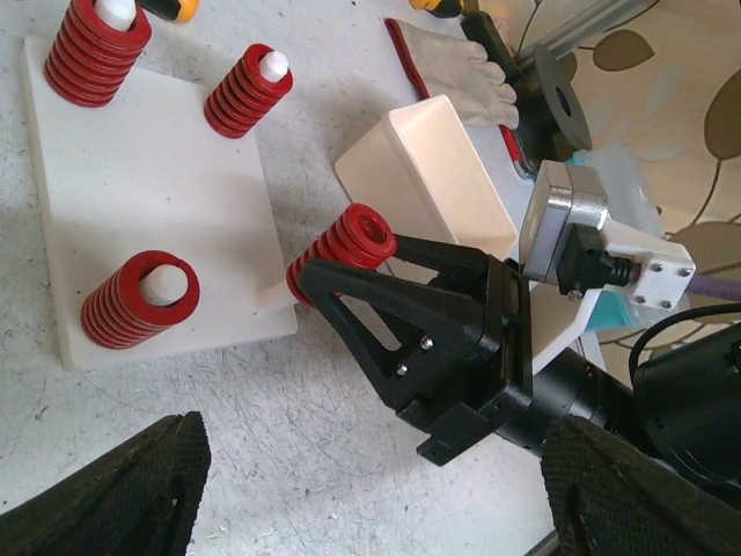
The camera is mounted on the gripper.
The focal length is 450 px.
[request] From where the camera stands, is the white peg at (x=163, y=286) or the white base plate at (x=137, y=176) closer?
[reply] white peg
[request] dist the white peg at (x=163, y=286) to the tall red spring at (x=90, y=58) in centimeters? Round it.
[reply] 11
